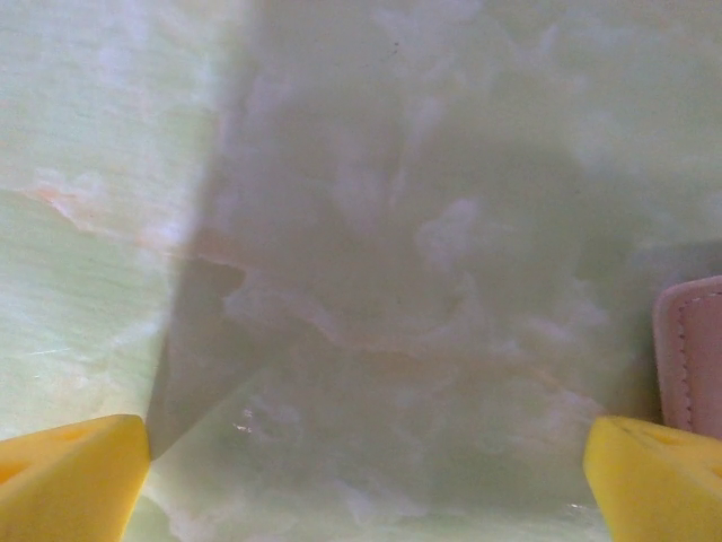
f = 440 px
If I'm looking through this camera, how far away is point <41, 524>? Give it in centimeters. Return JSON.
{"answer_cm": 6.5}
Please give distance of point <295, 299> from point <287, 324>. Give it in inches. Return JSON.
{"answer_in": 0.2}
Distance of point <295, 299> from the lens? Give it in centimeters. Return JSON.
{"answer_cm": 9.0}
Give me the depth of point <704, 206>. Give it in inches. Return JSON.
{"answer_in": 3.4}
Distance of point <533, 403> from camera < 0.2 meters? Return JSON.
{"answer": true}
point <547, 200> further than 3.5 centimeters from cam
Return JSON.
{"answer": true}
